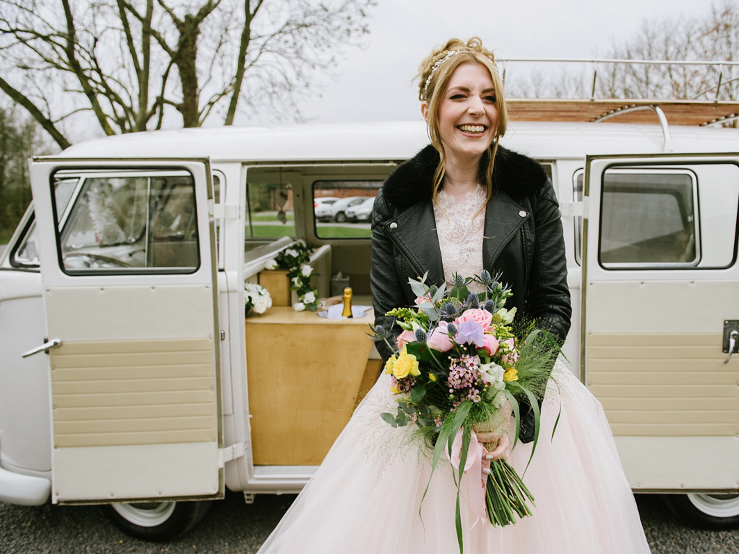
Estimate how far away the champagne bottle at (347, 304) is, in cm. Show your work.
Edges: (347, 287), (347, 318)
Real size: about 20.8 cm
Size in the image = 318 - 287 = 31 px
Focal length: about 490 px
Distance from the camera = focal length * real size / size in the image = 490 * 20.8 / 31 = 328.8 cm
